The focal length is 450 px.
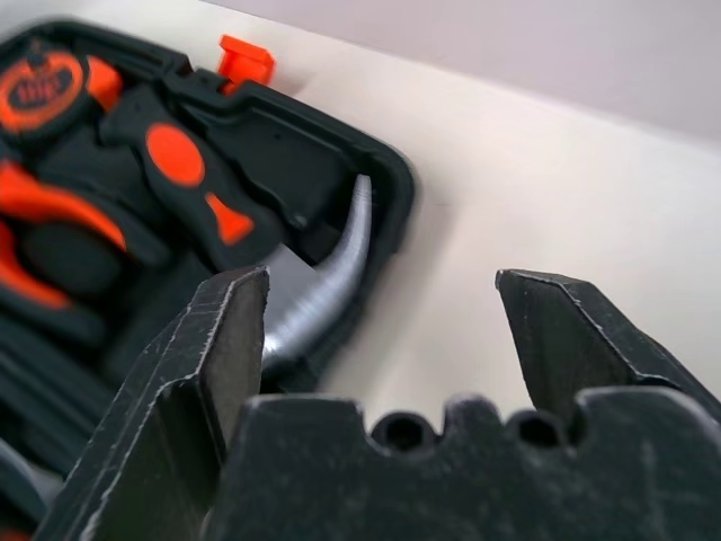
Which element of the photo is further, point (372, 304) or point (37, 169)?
point (37, 169)

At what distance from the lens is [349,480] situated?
4.5cm

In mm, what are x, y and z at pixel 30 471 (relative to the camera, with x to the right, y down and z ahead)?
(-110, 69, 149)

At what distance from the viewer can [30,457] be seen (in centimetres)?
15.3

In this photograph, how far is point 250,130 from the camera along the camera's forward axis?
0.653 ft

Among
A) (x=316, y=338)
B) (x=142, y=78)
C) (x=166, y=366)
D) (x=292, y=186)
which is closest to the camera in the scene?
(x=166, y=366)

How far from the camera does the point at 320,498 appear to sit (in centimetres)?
4.4

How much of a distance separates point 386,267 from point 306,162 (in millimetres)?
57

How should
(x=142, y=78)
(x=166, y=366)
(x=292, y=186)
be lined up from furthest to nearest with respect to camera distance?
(x=142, y=78), (x=292, y=186), (x=166, y=366)

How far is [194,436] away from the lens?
6.2cm

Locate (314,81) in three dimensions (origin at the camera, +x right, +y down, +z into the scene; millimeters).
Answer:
(-20, -93, 222)

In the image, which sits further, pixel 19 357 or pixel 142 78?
pixel 142 78

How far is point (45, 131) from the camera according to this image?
20.4 centimetres

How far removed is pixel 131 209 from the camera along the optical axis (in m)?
0.188

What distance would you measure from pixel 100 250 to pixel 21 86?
0.107 m

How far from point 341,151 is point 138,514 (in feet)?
0.512

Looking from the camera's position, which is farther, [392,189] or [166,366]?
[392,189]

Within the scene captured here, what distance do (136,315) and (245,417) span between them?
0.445 ft

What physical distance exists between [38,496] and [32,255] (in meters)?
0.096

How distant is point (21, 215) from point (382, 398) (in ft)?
0.572

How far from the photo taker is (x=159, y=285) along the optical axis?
0.574 ft

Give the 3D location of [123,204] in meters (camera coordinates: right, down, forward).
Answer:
(-0.099, -0.027, 0.188)

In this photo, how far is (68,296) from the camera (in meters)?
0.176
